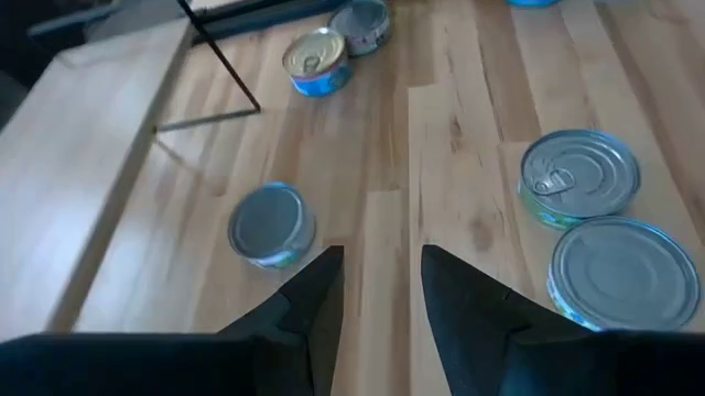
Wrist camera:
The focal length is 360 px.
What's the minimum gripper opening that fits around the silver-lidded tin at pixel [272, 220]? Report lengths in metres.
0.078 m
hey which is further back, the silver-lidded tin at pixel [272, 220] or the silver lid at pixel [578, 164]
the silver-lidded tin
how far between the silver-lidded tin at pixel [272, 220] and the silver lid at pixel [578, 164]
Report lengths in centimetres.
27.8 cm
